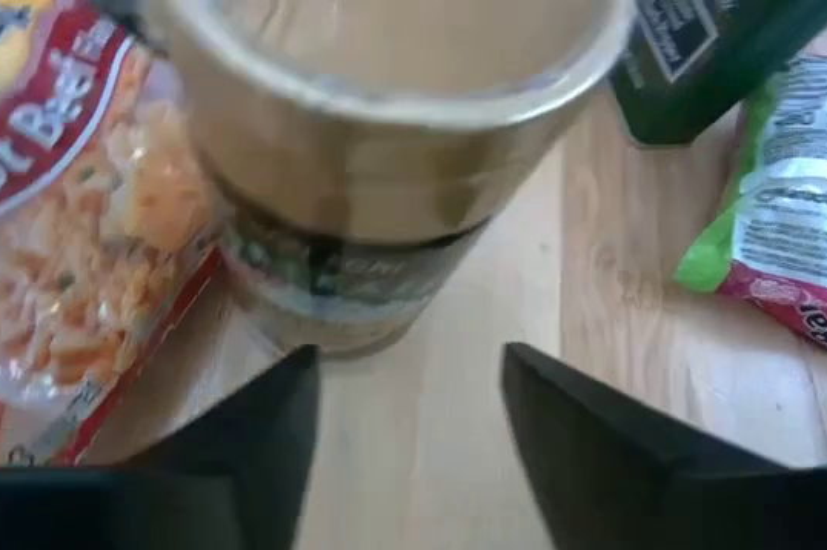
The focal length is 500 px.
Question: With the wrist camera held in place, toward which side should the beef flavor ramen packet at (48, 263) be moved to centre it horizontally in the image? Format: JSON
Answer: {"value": "right"}

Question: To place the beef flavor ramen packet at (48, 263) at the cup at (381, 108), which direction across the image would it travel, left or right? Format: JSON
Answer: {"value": "right"}

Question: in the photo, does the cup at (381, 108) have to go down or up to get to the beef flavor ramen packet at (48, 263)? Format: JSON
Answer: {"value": "down"}

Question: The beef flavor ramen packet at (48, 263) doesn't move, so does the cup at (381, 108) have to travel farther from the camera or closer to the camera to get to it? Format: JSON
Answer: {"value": "farther"}

